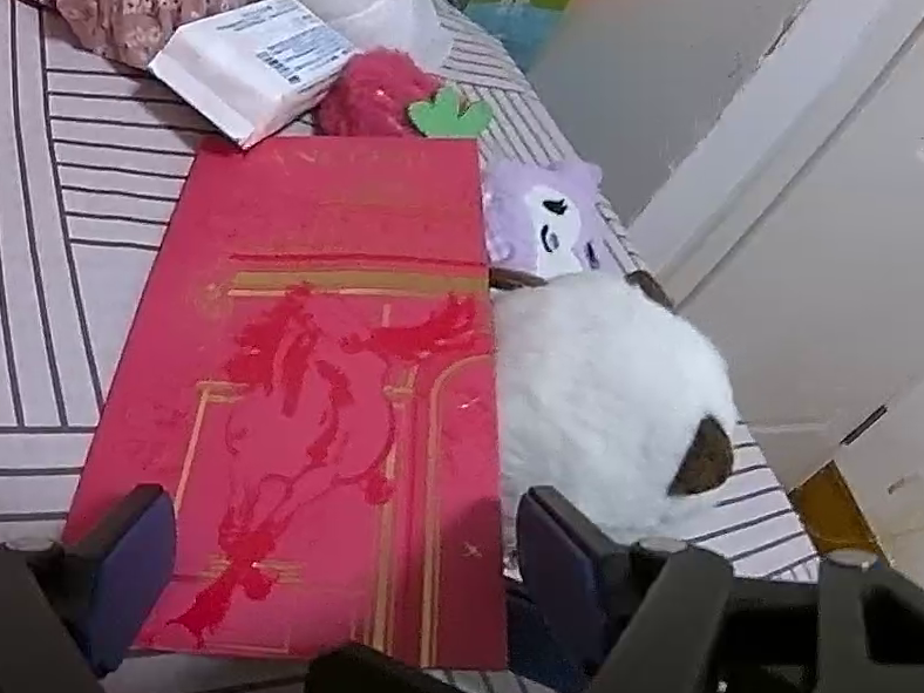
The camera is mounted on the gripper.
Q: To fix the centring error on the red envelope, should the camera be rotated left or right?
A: Left.
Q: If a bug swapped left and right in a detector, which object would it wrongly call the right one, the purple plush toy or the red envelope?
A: The red envelope.
